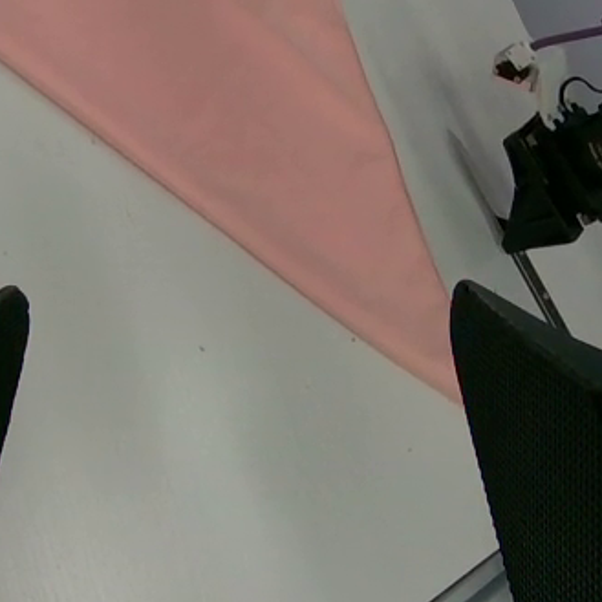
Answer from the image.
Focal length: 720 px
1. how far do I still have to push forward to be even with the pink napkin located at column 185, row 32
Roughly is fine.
37 centimeters
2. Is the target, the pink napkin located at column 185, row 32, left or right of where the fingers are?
left
